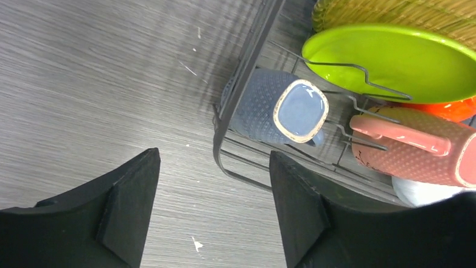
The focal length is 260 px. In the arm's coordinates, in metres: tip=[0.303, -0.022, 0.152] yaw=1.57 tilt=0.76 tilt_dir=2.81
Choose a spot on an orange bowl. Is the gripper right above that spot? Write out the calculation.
Orange bowl: at (457, 111)
Spot straight below the gripper: (176, 119)
Offset right in the picture ≈ 0.308 m
Offset up in the picture ≈ 0.006 m
Picture right, in the arm's axes = (cos(yaw), sin(yaw)) = (cos(1.57), sin(1.57)) = (0.001, 1.000)
Picture up, in the arm's axes = (-sin(yaw), cos(yaw)) = (-1.000, 0.001)
Move = offset right * picture right + offset up * picture up = 0.308 * (0.001, 1.000) + 0.006 * (-1.000, 0.001) = (-0.006, 0.308) m
Target = tip + move = (0.303, -0.022) + (-0.006, 0.308) = (0.297, 0.286) m
Length of the move = sqrt((-0.006)^2 + 0.308^2) = 0.308 m
Lined up (within 0.02 m)? 0.308 >= 0.02, so no
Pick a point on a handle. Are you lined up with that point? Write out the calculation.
Handle: at (374, 127)
Spot straight below the gripper: (176, 119)
Offset right in the picture ≈ 0.182 m
Offset up in the picture ≈ -0.005 m
Picture right, in the arm's axes = (cos(yaw), sin(yaw)) = (cos(1.57), sin(1.57)) = (0.001, 1.000)
Picture up, in the arm's axes = (-sin(yaw), cos(yaw)) = (-1.000, 0.001)
Move = offset right * picture right + offset up * picture up = 0.182 * (0.001, 1.000) + (-0.005) * (-1.000, 0.001) = (0.005, 0.182) m
Target = tip + move = (0.303, -0.022) + (0.005, 0.182) = (0.308, 0.160) m
Length of the move = sqrt(0.005^2 + 0.182^2) = 0.182 m
Lined up (within 0.02 m)? 0.182 >= 0.02, so no
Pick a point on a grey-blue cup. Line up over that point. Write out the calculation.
Grey-blue cup: at (279, 116)
Spot straight below the gripper: (176, 119)
Offset right in the picture ≈ 0.056 m
Offset up in the picture ≈ 0.016 m
Picture right, in the arm's axes = (cos(yaw), sin(yaw)) = (cos(1.57), sin(1.57)) = (0.001, 1.000)
Picture up, in the arm's axes = (-sin(yaw), cos(yaw)) = (-1.000, 0.001)
Move = offset right * picture right + offset up * picture up = 0.056 * (0.001, 1.000) + 0.016 * (-1.000, 0.001) = (-0.016, 0.056) m
Target = tip + move = (0.303, -0.022) + (-0.016, 0.056) = (0.287, 0.034) m
Length of the move = sqrt((-0.016)^2 + 0.056^2) = 0.058 m
Lined up before the move (within 0.02 m)? 0.058 >= 0.02, so no
